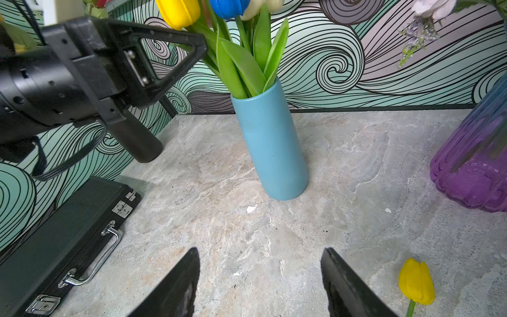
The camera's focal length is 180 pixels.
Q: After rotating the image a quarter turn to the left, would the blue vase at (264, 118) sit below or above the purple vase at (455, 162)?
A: Below
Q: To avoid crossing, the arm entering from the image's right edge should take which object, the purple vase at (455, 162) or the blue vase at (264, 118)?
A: The purple vase
